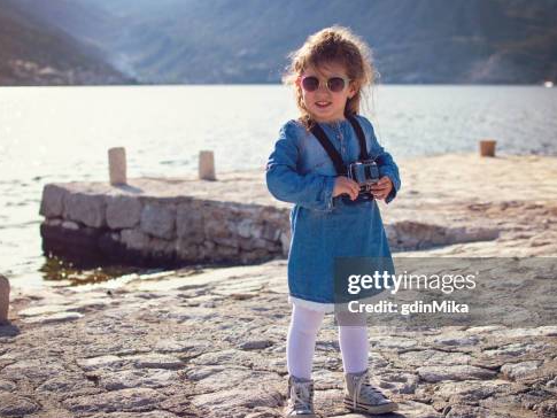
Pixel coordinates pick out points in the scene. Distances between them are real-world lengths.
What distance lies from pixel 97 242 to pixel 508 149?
30508mm

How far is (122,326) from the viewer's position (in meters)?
5.17

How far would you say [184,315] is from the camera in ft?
18.1

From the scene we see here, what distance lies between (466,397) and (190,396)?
146cm

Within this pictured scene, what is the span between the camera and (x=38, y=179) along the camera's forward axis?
83.6ft

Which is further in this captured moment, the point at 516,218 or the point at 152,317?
the point at 516,218

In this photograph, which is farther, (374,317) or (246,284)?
(246,284)

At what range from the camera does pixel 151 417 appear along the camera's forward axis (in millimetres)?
3462

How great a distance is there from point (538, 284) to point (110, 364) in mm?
3486

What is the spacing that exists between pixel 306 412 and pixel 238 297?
2873mm

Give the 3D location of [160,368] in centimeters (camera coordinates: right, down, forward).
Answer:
(-71, 96, 421)

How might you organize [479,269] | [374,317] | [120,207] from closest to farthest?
1. [374,317]
2. [479,269]
3. [120,207]

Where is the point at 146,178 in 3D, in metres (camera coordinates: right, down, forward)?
(-2.52, -0.58, 13.35)

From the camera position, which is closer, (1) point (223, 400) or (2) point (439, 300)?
(1) point (223, 400)

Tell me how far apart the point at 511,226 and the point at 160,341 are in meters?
5.51

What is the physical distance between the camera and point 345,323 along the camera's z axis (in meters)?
3.53

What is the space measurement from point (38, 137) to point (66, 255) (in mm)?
39378

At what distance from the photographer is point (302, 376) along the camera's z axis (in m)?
3.47

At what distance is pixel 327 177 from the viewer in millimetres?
3273

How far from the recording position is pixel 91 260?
1176cm

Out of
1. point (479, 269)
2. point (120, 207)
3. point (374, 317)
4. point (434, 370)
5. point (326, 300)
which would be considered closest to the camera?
point (326, 300)

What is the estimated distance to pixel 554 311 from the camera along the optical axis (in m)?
5.02

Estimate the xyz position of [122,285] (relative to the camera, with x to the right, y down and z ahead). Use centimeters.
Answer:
(-181, 88, 808)
